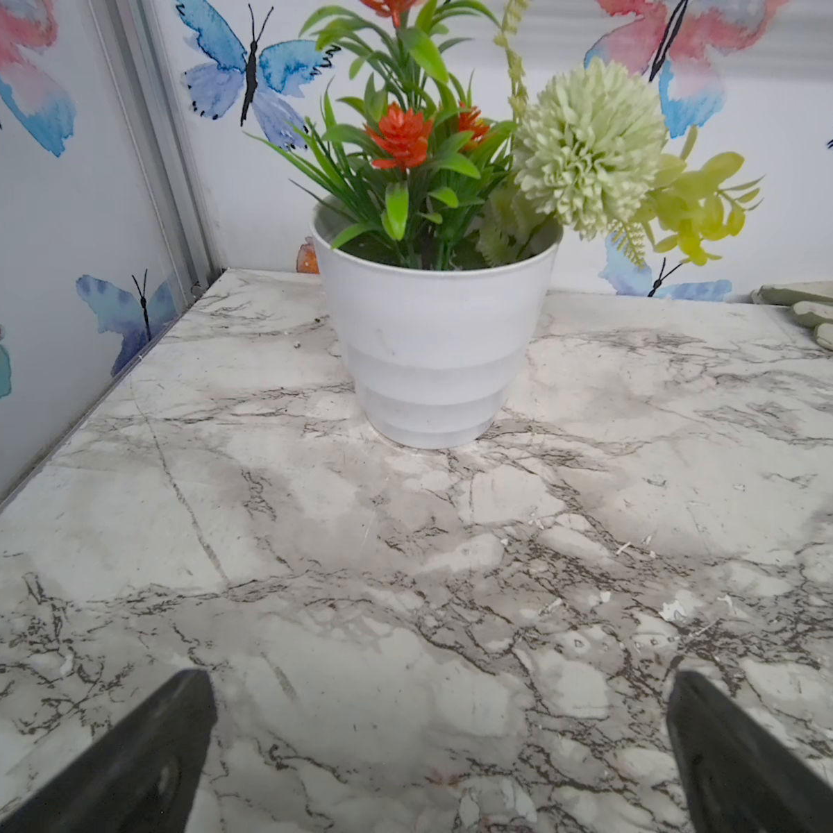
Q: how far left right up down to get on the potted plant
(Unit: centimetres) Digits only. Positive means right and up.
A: 0.7, 7.9
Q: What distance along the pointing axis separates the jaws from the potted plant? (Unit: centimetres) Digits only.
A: 13.8
